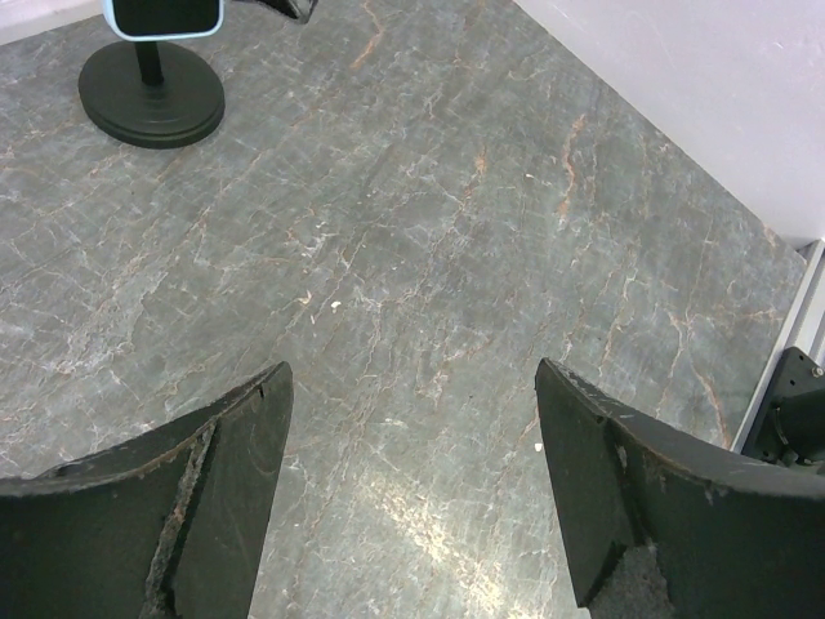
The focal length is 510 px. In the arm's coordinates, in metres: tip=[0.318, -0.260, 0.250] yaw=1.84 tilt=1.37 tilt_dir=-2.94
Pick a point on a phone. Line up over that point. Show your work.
Phone: at (135, 19)
Where the gripper would land: (323, 489)
Gap right in the picture ~ -0.153 m
Gap up in the picture ~ 0.256 m
Picture right, in the arm's axes = (cos(yaw), sin(yaw)) = (cos(1.84), sin(1.84)) = (-0.266, 0.964)
Picture up, in the arm's axes = (-sin(yaw), cos(yaw)) = (-0.964, -0.266)
Move = gap right * picture right + gap up * picture up = -0.153 * (-0.266, 0.964) + 0.256 * (-0.964, -0.266) = (-0.206, -0.216) m
New position = tip + move = (0.318, -0.260) + (-0.206, -0.216) = (0.112, -0.476) m
Distance to move = sqrt((-0.206)**2 + (-0.216)**2) = 0.298 m
Lined up to begin with (within 0.02 m)? 0.298 >= 0.02, so no
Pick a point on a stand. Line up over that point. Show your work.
Stand: at (156, 97)
Where the gripper would land: (323, 489)
Gap right in the picture ~ -0.168 m
Gap up in the picture ~ 0.304 m
Picture right, in the arm's axes = (cos(yaw), sin(yaw)) = (cos(1.84), sin(1.84)) = (-0.266, 0.964)
Picture up, in the arm's axes = (-sin(yaw), cos(yaw)) = (-0.964, -0.266)
Move = gap right * picture right + gap up * picture up = -0.168 * (-0.266, 0.964) + 0.304 * (-0.964, -0.266) = (-0.248, -0.243) m
New position = tip + move = (0.318, -0.260) + (-0.248, -0.243) = (0.070, -0.503) m
Distance to move = sqrt((-0.248)**2 + (-0.243)**2) = 0.347 m
Lined up to begin with (within 0.02 m)? 0.347 >= 0.02, so no
